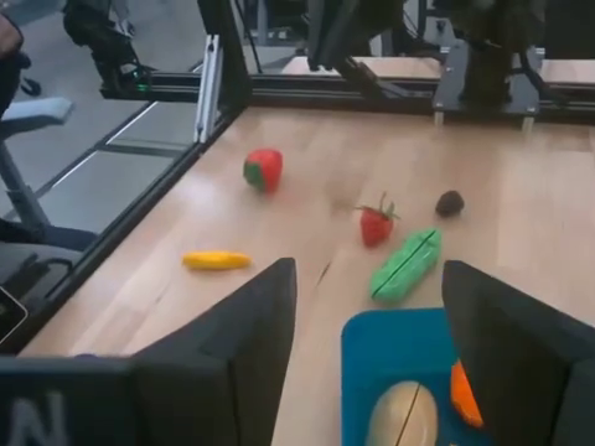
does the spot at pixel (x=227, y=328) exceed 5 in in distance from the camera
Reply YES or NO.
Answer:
NO
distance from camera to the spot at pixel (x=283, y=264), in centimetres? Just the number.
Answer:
10.2
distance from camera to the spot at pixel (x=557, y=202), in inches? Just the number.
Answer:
15.0
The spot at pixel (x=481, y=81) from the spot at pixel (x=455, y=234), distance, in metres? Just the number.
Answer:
0.228
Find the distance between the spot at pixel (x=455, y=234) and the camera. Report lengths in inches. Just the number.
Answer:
14.8
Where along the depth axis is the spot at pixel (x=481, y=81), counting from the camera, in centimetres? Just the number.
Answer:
48.1
